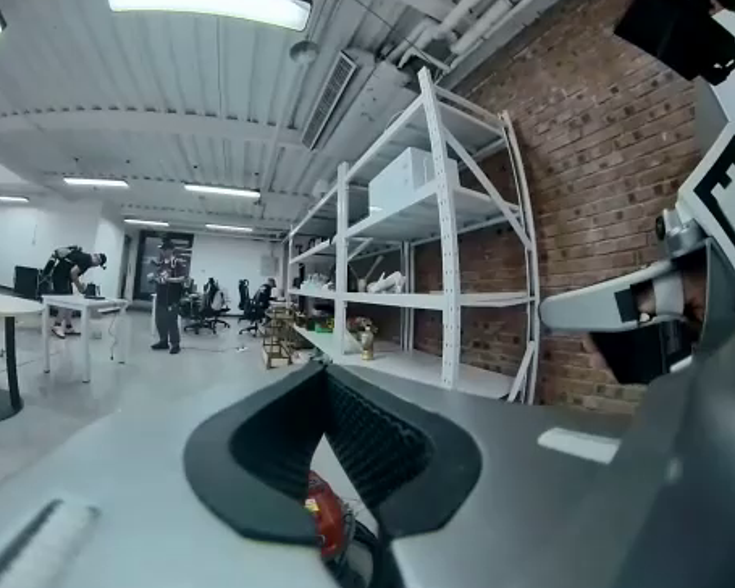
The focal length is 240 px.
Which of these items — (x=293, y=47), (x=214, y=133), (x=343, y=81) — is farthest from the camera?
(x=214, y=133)

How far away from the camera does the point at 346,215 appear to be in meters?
1.684

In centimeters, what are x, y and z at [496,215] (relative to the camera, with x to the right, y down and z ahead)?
(70.8, -39.4, 123.4)

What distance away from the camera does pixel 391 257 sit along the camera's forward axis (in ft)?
7.298

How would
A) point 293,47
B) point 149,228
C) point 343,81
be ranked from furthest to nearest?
point 149,228 → point 343,81 → point 293,47

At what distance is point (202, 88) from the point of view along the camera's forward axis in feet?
4.798

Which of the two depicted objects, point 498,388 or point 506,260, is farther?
point 506,260

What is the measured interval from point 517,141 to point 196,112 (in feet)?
9.871

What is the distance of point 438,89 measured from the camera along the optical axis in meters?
0.848

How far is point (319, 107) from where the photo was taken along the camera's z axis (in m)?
1.770

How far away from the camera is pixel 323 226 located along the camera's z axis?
3081 mm

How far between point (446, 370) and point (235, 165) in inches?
153.75

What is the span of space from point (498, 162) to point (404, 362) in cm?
133.5

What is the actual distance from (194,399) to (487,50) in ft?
11.241

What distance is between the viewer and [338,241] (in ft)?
5.642

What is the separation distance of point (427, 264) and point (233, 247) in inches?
194.00

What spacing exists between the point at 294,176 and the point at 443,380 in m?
3.939

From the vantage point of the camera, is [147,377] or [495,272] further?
[147,377]

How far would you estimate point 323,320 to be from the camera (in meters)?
2.726

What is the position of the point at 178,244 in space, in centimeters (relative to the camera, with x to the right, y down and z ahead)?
(-456.5, -105.7, 474.5)

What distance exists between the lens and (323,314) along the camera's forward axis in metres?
3.187

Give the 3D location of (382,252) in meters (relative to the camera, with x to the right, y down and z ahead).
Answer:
(0.146, -0.394, 2.358)

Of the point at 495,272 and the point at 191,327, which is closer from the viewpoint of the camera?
the point at 495,272
